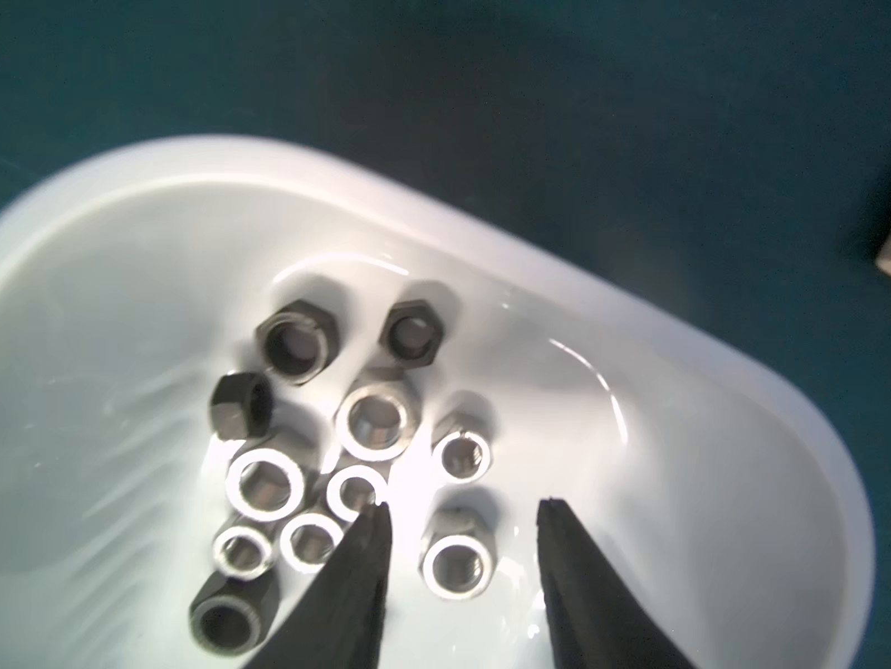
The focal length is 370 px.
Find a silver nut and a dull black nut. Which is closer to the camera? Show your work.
Silver nut: at (458, 563), depth ≈ 13.1 cm
Dull black nut: at (242, 400), depth ≈ 10.7 cm
Comparison: 10.7 < 13.1
Answer: dull black nut
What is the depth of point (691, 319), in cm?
12.5
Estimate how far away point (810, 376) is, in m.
0.130
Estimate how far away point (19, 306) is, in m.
0.060
